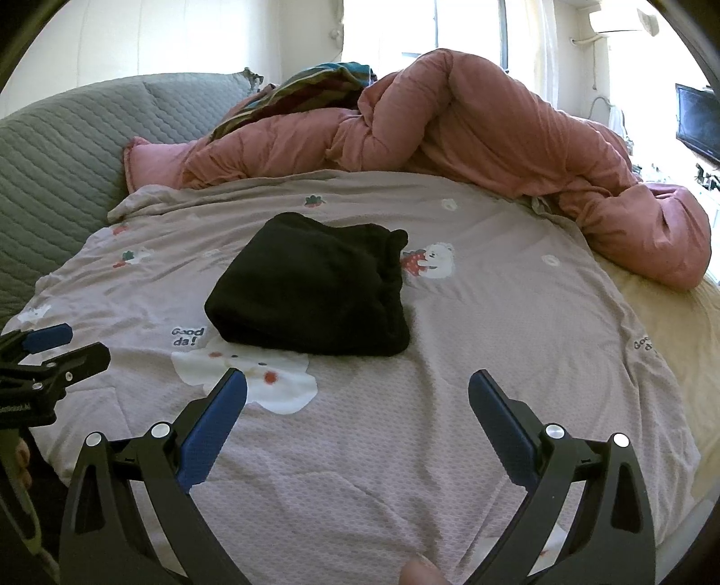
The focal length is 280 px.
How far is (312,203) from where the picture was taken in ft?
1.880

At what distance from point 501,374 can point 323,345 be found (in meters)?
0.166

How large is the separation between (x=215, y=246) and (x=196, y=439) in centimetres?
46.4

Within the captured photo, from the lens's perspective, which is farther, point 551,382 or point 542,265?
point 542,265

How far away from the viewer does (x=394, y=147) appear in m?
0.578

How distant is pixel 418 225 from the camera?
0.472 m

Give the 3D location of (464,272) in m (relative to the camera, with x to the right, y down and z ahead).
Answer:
(0.148, -0.032, 0.363)

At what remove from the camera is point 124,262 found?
1.392 ft

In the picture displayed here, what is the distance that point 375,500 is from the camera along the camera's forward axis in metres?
0.143

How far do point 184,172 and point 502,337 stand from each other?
86.3cm

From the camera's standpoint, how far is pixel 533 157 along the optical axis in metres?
0.437

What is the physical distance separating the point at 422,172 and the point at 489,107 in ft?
0.873

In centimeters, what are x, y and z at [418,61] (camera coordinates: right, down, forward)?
(13.1, -50.2, 42.3)

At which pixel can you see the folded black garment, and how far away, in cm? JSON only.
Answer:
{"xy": [311, 288], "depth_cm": 26.1}

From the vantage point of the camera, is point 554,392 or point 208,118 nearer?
point 554,392

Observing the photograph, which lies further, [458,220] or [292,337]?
[458,220]

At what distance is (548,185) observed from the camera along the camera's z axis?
467mm

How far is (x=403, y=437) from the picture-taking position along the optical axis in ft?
0.595
